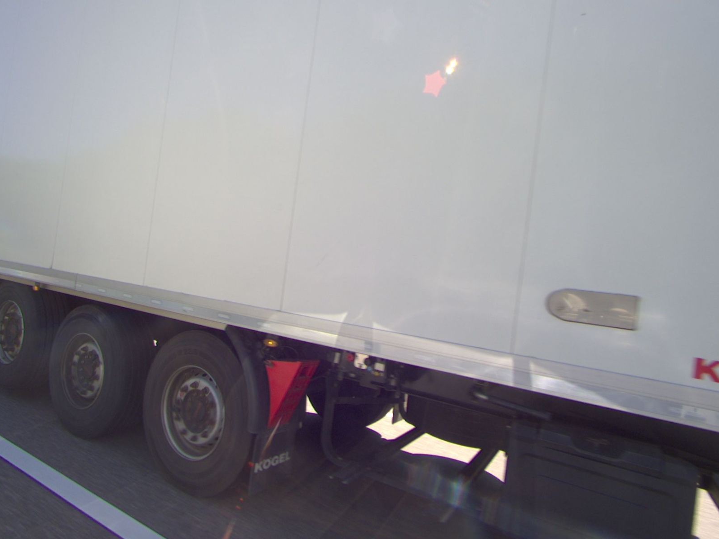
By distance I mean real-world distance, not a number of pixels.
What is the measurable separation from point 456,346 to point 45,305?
3.72m

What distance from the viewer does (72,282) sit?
344 centimetres

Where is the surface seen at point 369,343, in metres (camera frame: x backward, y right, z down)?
(-2.10, 0.05, 0.34)

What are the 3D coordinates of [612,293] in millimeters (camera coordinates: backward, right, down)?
(-1755, 970, 91)

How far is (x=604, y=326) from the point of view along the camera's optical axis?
176 centimetres

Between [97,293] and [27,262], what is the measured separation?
1010 millimetres

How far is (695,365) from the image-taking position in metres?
1.59

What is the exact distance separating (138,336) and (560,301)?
2.93 metres

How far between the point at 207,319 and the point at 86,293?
52.3 inches

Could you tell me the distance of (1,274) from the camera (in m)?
4.01

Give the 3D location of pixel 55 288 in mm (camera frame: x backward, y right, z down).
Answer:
(-3534, -2511, 149)

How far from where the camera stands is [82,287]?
3.35 m

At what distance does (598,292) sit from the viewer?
1775 millimetres

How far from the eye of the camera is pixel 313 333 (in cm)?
237

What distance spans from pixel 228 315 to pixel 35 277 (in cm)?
229

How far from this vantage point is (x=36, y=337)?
3.81m

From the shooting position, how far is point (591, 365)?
5.75 feet

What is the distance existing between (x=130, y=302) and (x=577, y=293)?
277 cm
